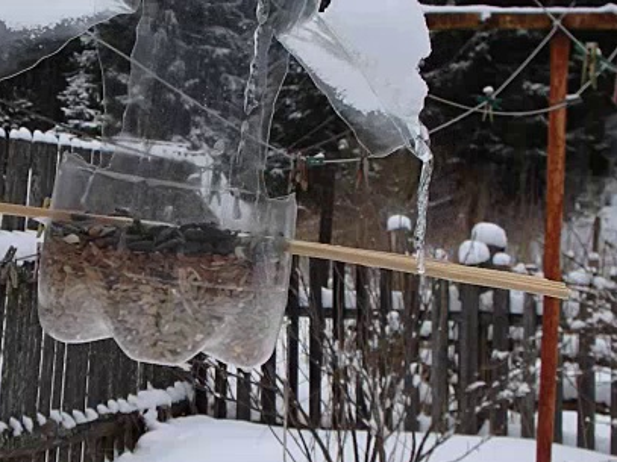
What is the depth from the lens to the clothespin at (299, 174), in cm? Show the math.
Edge pixels: (298, 153), (300, 190)
True size across the view ≈ 12.7 cm
Apparent size = sqrt((300 - 298)^2 + (190 - 153)^2) = 37 px
Focal length ≈ 980 px
Distance = focal length * true size / apparent size = 980 * 12.7 / 37 = 336.4 cm
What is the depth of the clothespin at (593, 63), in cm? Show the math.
Edge pixels: (592, 42), (590, 85)
True size across the view ≈ 15.1 cm
Apparent size = sqrt((592 - 590)^2 + (85 - 42)^2) = 43 px
Distance = focal length * true size / apparent size = 980 * 15.1 / 43 = 344.1 cm
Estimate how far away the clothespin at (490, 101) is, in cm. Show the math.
Edge pixels: (487, 85), (490, 120)
True size across the view ≈ 12.9 cm
Apparent size = sqrt((490 - 487)^2 + (120 - 85)^2) = 35 px
Distance = focal length * true size / apparent size = 980 * 12.9 / 35 = 361.2 cm
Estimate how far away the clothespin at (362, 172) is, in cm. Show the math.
Edge pixels: (364, 156), (361, 185)
True size across the view ≈ 10.2 cm
Apparent size = sqrt((364 - 361)^2 + (185 - 156)^2) = 29 px
Distance = focal length * true size / apparent size = 980 * 10.2 / 29 = 344.7 cm
